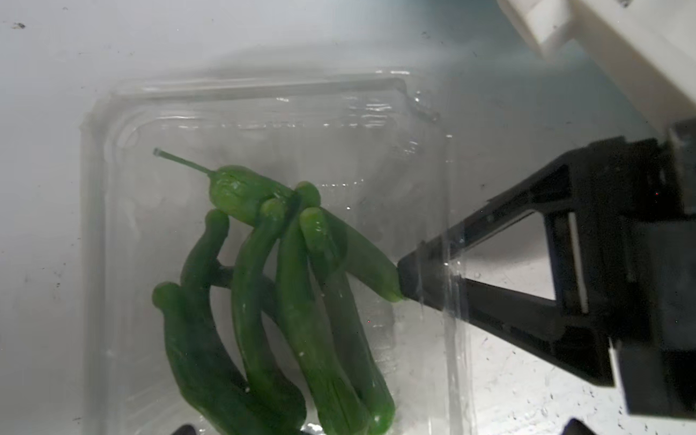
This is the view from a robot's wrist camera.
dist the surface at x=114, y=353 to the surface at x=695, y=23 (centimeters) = 27.0
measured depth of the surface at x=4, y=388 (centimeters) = 18.8
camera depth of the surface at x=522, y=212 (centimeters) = 12.7
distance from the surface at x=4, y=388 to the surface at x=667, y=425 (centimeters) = 34.4
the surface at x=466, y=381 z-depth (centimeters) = 18.2
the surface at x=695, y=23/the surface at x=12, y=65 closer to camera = surface at x=695, y=23
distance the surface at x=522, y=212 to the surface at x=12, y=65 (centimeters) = 28.3
